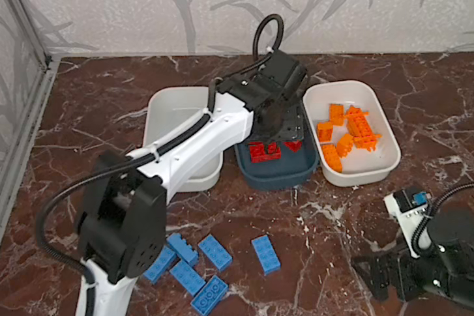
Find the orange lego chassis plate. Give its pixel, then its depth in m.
(360, 128), 1.035 m
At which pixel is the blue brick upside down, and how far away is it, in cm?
(207, 299), 83.5 cm
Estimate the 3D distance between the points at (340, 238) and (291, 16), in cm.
54.5
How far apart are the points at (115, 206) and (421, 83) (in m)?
0.860
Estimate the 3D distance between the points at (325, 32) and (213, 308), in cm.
70.9
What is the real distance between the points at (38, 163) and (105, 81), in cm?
25.8
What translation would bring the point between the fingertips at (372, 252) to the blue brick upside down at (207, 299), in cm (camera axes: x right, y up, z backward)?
-26.7, -10.8, -8.3
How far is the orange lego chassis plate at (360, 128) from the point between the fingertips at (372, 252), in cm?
33.7
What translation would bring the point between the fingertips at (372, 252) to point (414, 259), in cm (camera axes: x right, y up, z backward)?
3.4, 2.1, 9.6
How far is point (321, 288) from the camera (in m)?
0.864
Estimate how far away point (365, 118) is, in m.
1.059
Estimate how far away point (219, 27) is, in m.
1.210
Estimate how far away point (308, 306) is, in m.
0.844
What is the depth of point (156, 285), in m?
0.864
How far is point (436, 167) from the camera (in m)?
1.032
